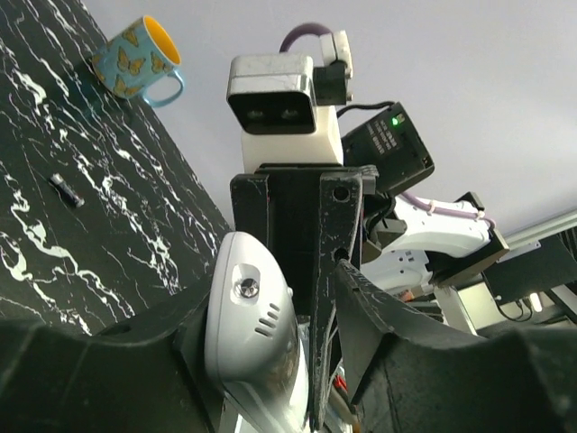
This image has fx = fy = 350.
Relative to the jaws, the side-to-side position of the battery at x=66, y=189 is 25.6 centimetres to the left.
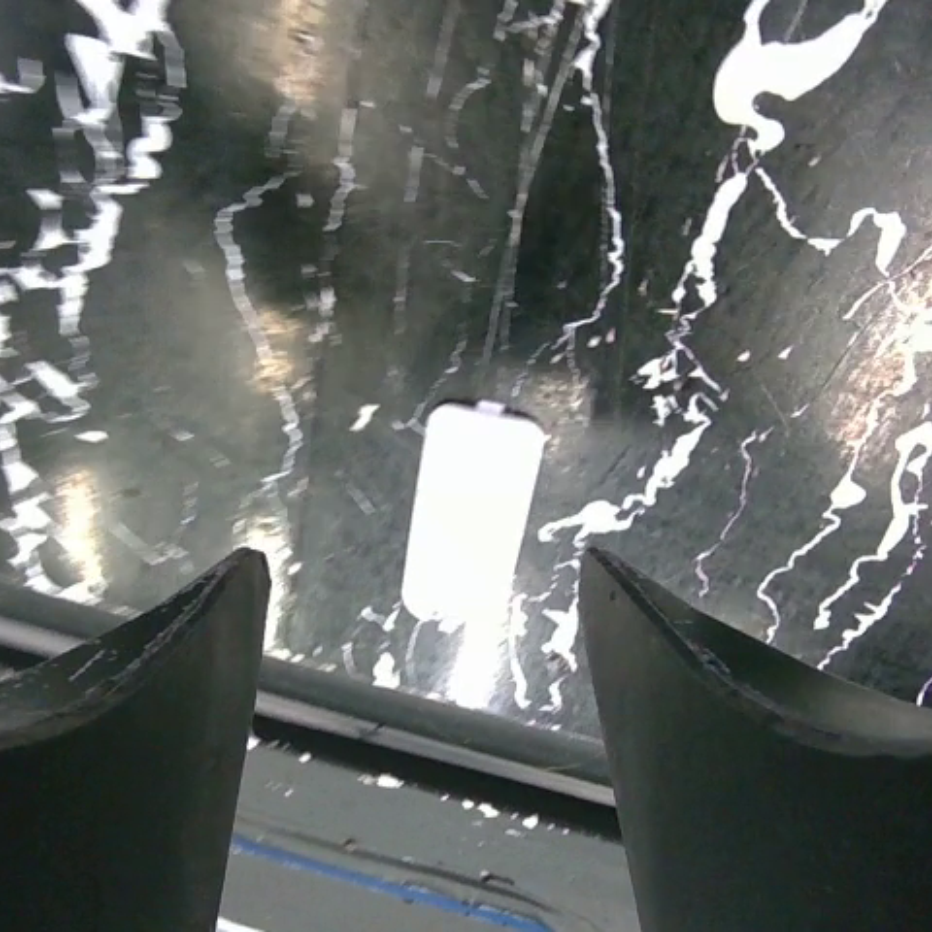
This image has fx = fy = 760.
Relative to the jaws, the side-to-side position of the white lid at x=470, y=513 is 1.1 centimetres to the right.
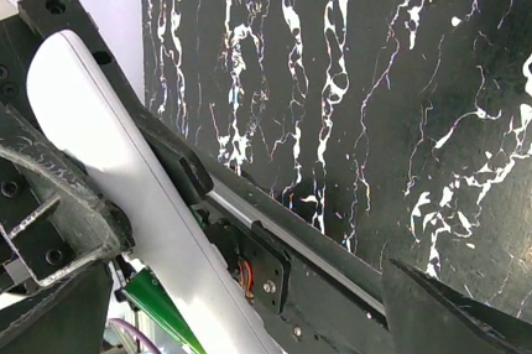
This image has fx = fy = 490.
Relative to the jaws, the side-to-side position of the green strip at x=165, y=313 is 2.6 centimetres to the left.
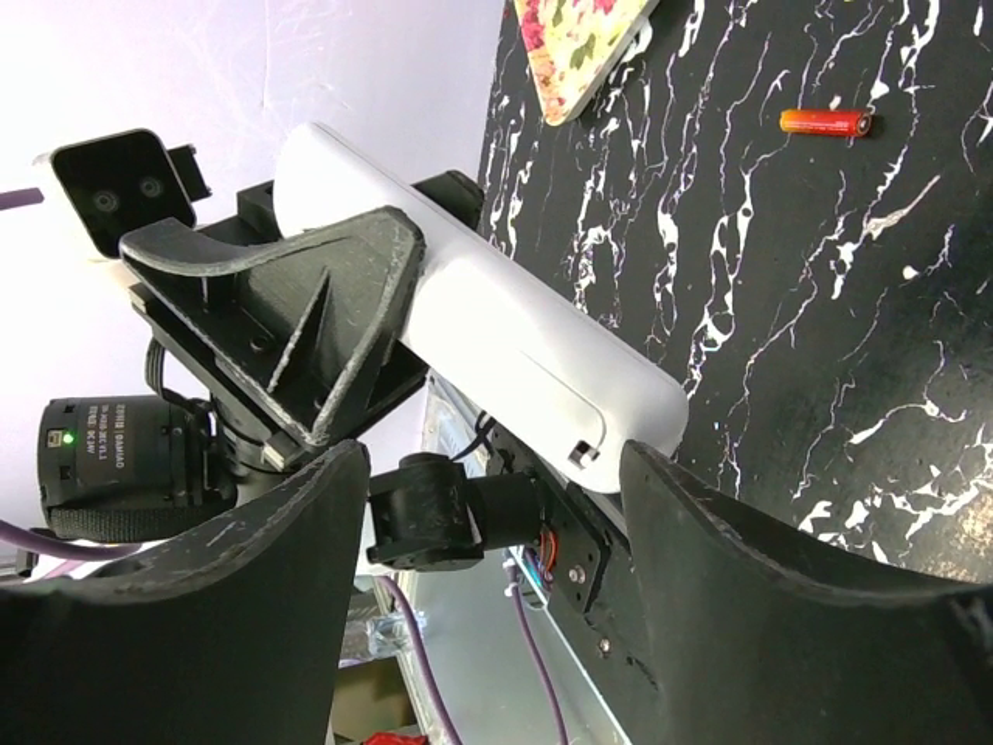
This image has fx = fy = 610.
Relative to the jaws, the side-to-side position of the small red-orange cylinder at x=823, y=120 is 15.0 centimetres to the right.
